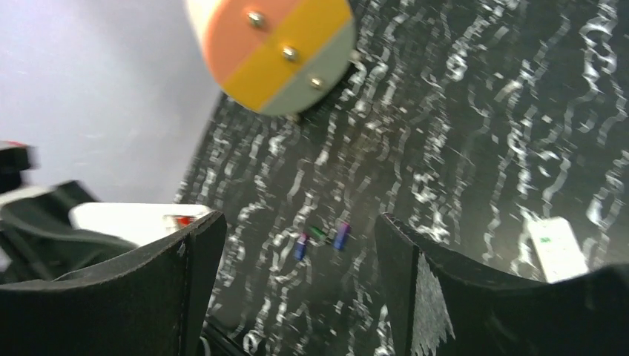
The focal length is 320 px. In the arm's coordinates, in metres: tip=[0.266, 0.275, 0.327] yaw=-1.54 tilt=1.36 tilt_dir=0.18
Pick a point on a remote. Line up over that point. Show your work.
Remote: pixel (562, 261)
Where the gripper would land: (453, 285)
Gap right in the picture ≈ 0.112 m
Gap up in the picture ≈ 0.012 m
Picture right, in the arm's axes = (cos(yaw), sin(yaw)) = (cos(-1.54), sin(-1.54)) = (0.031, -1.000)
Picture up, in the arm's axes = (-sin(yaw), cos(yaw)) = (1.000, 0.031)
Move = gap right × picture right + gap up × picture up = 0.112 × (0.031, -1.000) + 0.012 × (1.000, 0.031) = (0.015, -0.112) m
New position = tip + move = (0.266, 0.275) + (0.015, -0.112) = (0.281, 0.163) m
Distance to move = √(0.015² + (-0.112)²) = 0.113 m
Lined up before the move (within 0.02 m)? 0.113 ≥ 0.02, so no
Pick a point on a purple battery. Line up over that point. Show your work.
Purple battery: pixel (343, 230)
Where the gripper would land: (453, 285)
Gap right in the picture ≈ -0.140 m
Gap up in the picture ≈ 0.091 m
Picture right, in the arm's axes = (cos(yaw), sin(yaw)) = (cos(-1.54), sin(-1.54)) = (0.031, -1.000)
Picture up, in the arm's axes = (-sin(yaw), cos(yaw)) = (1.000, 0.031)
Move = gap right × picture right + gap up × picture up = -0.140 × (0.031, -1.000) + 0.091 × (1.000, 0.031) = (0.087, 0.143) m
New position = tip + move = (0.266, 0.275) + (0.087, 0.143) = (0.353, 0.418) m
Distance to move = √(0.087² + 0.143²) = 0.167 m
Lined up before the move (within 0.02 m)? 0.167 ≥ 0.02, so no
